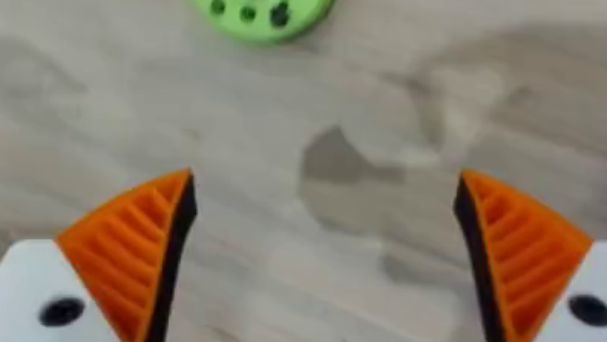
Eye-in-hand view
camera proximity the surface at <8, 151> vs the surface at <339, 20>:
the surface at <339, 20>
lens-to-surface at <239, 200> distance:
38 cm
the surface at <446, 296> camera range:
36 cm
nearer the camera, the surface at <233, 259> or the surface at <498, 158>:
the surface at <498, 158>
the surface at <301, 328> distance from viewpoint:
38 cm
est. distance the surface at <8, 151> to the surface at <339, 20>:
26 cm
